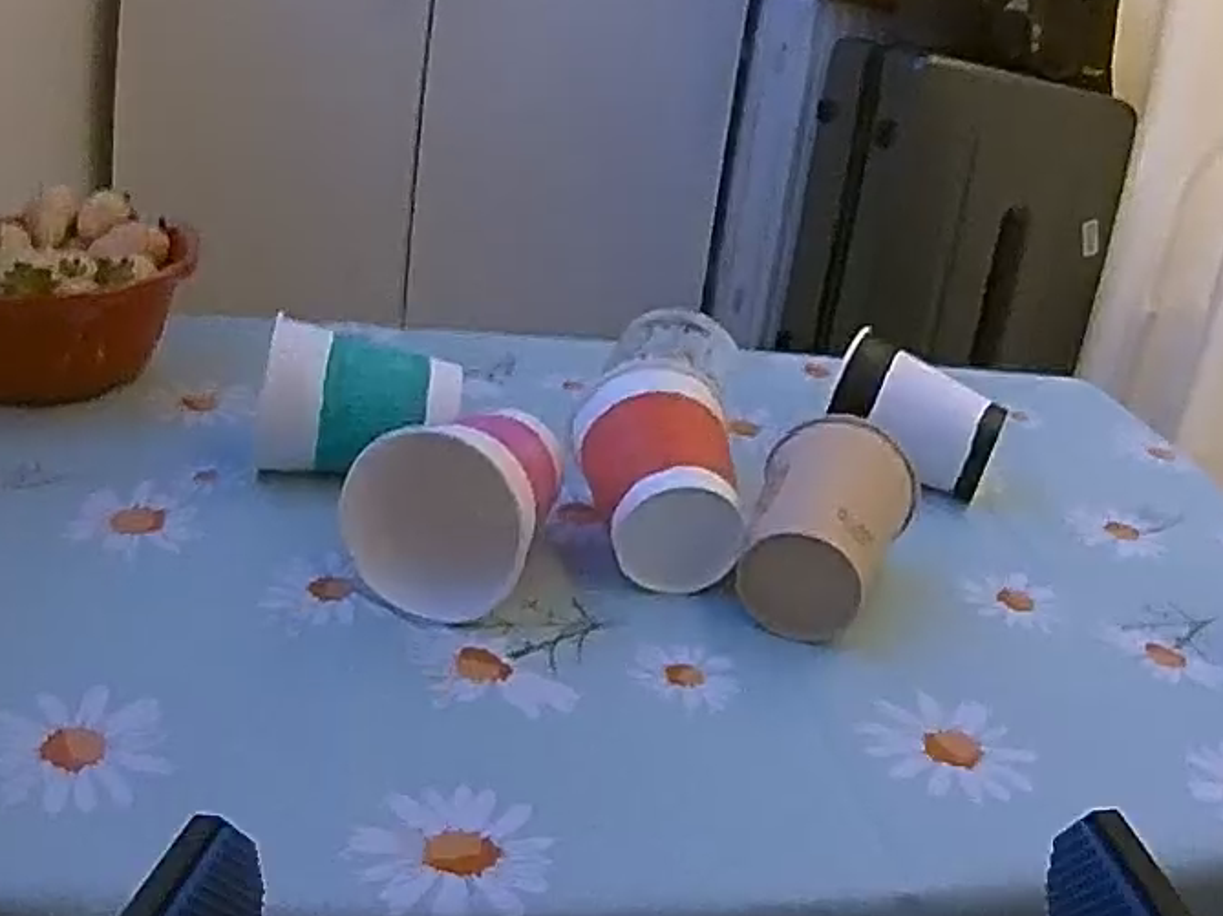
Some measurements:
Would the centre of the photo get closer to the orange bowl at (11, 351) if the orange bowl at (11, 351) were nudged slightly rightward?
yes
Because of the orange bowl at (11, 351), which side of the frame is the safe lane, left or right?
right
